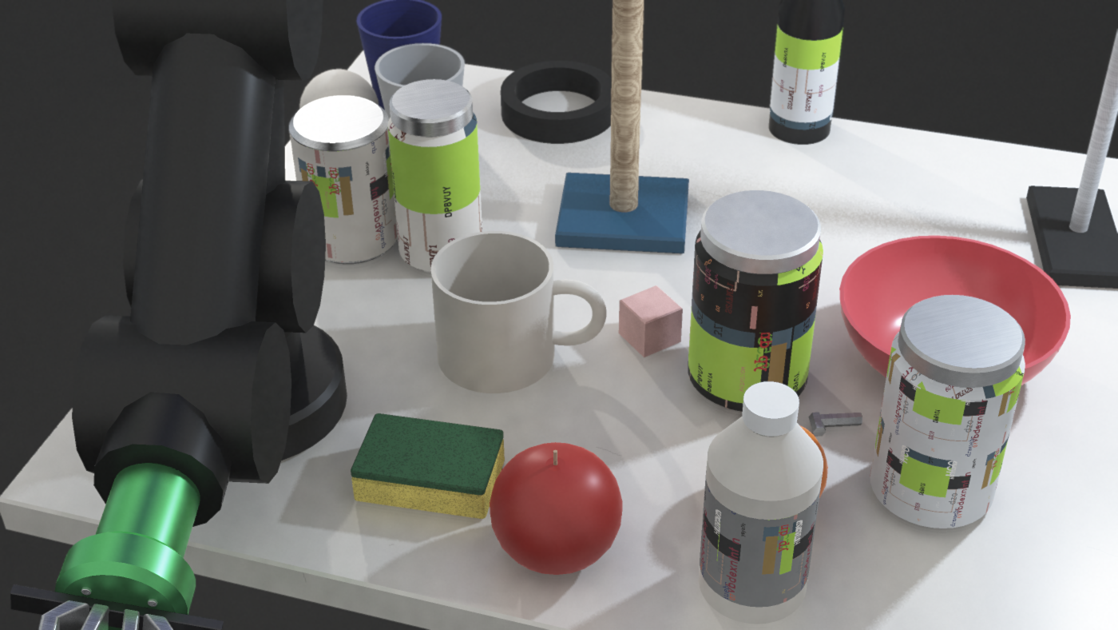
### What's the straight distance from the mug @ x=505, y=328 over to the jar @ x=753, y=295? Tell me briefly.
Best guess: 0.169 m.

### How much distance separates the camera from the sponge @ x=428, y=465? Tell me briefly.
It's roughly 0.965 m from the lens.

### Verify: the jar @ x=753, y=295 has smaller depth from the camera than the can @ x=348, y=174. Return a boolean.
true

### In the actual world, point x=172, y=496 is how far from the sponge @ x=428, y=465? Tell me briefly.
Roughly 0.184 m in a straight line.

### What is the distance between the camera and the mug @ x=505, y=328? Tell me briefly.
Somewhere near 1.025 m.

